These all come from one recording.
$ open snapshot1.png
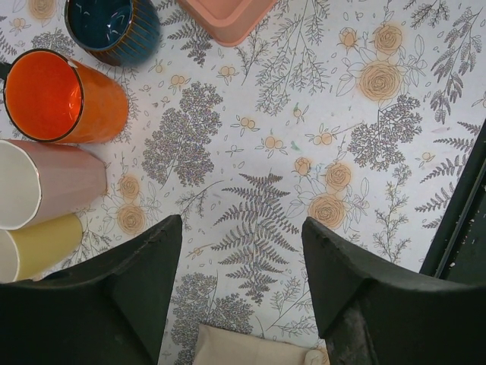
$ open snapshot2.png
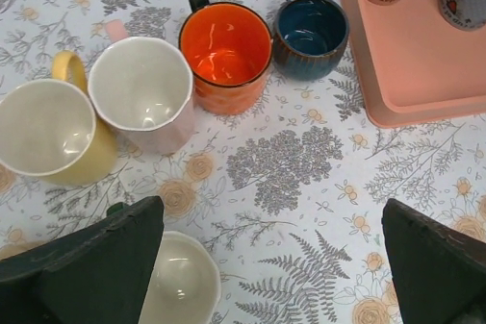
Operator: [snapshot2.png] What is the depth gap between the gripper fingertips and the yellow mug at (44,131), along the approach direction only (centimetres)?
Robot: About 16.4 centimetres, forward only.
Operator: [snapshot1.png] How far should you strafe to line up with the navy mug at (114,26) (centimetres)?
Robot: Looks like 15.1 centimetres to the left.
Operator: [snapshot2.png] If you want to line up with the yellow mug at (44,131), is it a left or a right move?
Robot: The yellow mug at (44,131)? left.
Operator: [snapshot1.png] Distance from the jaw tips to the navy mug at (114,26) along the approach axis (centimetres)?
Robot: Roughly 27.9 centimetres.
